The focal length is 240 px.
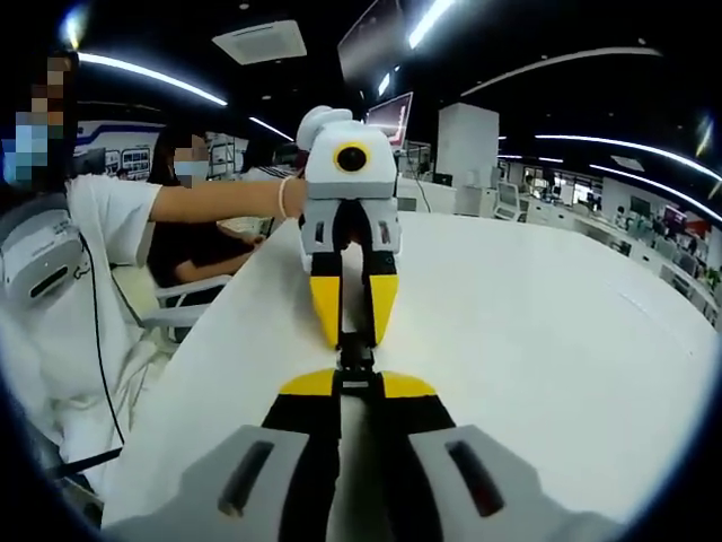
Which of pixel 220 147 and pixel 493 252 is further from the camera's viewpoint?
pixel 220 147

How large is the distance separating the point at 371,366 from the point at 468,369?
0.216 feet

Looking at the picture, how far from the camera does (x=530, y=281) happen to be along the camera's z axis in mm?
271

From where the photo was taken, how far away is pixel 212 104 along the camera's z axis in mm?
3212

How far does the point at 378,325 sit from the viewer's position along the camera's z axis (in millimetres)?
153

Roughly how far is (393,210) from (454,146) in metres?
4.977

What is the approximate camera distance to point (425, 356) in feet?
0.486

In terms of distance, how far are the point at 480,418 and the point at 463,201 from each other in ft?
16.138

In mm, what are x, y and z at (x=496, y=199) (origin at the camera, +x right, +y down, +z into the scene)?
(2068, -1058, 3043)

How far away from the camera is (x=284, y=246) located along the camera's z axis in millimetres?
334

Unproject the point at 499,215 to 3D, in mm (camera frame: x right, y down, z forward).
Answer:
(2013, -784, 2945)

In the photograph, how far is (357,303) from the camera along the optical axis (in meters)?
0.205

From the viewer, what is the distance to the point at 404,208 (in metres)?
2.075

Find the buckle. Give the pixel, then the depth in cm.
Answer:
(357,359), 13.5 cm

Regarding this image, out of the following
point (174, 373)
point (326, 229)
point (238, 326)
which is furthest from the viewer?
point (326, 229)

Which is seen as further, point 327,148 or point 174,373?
point 327,148

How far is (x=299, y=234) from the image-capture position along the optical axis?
15.56 inches

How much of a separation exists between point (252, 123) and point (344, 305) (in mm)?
6693
